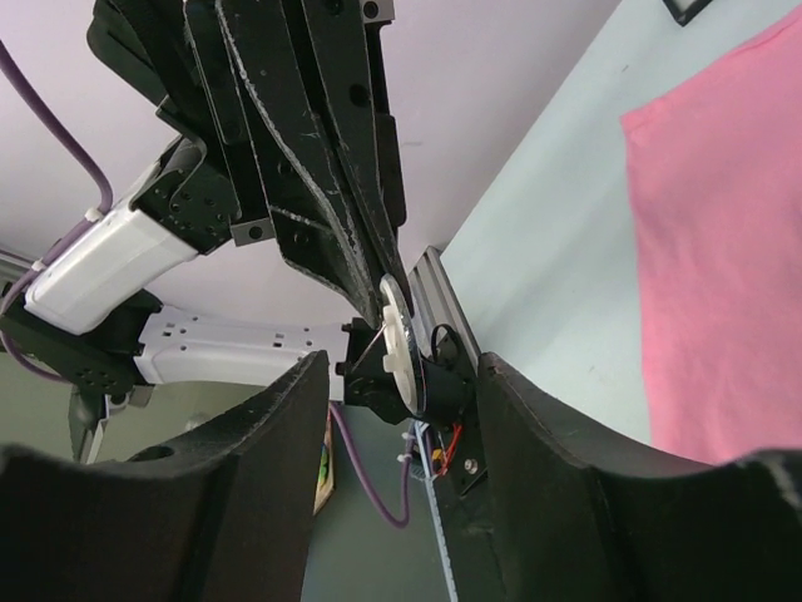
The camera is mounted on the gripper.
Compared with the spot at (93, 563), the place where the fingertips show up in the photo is higher.
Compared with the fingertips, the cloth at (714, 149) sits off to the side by 24.3 centimeters right.
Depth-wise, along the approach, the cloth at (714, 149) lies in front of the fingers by 25.2 centimeters.
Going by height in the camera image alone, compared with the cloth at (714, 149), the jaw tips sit lower.
